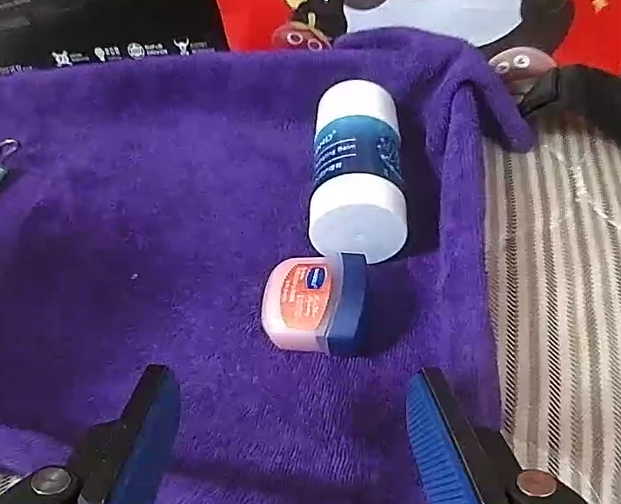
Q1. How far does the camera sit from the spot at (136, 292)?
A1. I'd estimate 212 mm.

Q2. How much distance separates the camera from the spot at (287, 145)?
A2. About 254 mm from the camera.

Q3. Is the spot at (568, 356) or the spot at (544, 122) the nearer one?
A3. I'd say the spot at (568, 356).

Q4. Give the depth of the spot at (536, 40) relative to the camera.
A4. 238 mm, roughly.

